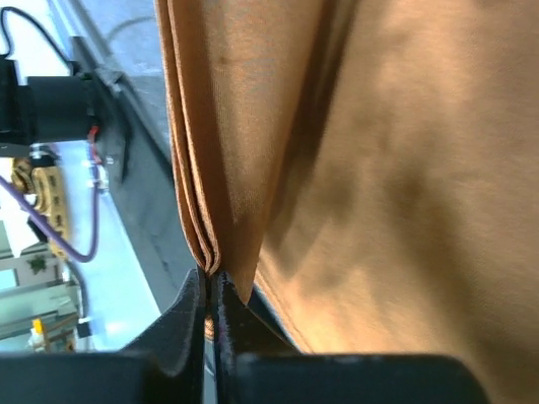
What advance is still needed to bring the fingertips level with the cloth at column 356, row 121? 2.9 cm
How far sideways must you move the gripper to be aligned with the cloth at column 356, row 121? 4.8 cm right
